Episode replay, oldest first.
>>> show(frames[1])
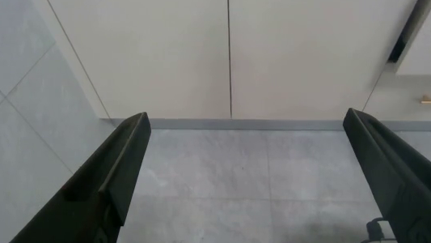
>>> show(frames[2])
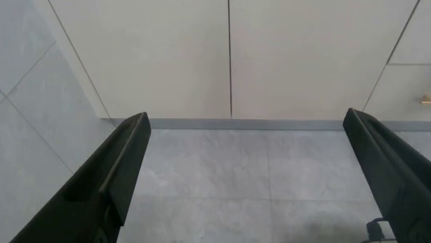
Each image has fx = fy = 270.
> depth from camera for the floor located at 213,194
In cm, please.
82.6
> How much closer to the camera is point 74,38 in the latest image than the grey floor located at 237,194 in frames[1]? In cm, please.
12.7
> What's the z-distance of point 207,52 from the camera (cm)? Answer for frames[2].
69.5
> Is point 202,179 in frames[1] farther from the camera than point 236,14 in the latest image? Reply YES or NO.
YES
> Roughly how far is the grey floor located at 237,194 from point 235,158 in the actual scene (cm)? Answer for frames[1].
13.6
